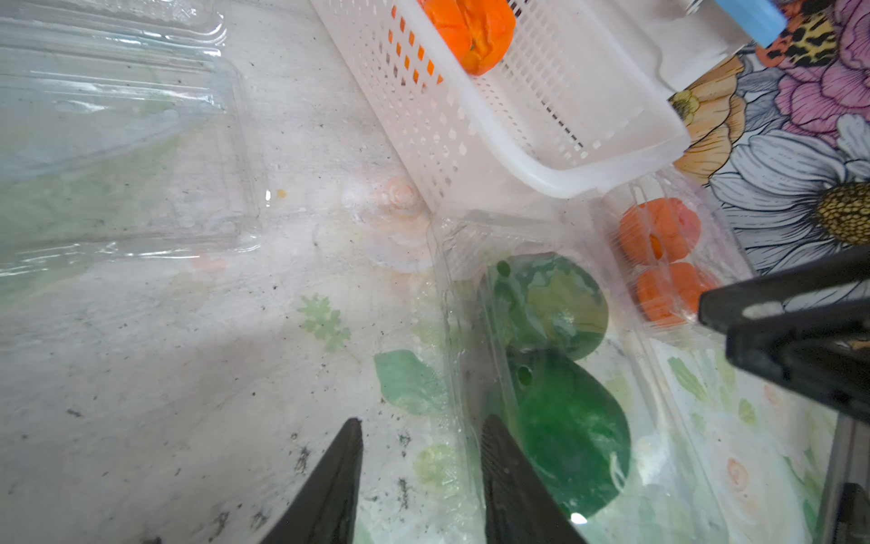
<question>What's the left-right and up-down distance between where the gripper is pointing and the container at pixel <560, 125>?
[A] 0.153 metres to the left, 0.062 metres down [B] 0.153 metres to the right, 0.062 metres up [C] 0.153 metres to the right, 0.062 metres down [D] 0.153 metres to the left, 0.062 metres up</question>
<answer>B</answer>
<question>What's the forward offset of the container at pixel <560, 125> from the fingertips along the tool axis?
[A] 0.151 metres [B] 0.313 metres</question>
<answer>B</answer>
